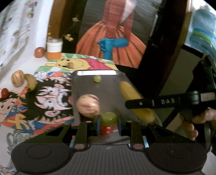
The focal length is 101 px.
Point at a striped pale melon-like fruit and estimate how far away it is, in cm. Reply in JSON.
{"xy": [88, 105], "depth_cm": 19.1}
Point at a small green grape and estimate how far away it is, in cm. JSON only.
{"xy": [97, 78], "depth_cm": 33.5}
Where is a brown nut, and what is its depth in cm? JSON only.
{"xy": [70, 65], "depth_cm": 39.8}
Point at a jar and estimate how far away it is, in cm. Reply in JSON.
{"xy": [54, 49], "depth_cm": 40.6}
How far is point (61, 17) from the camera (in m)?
0.397
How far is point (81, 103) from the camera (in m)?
0.194
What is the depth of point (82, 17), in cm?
57.5
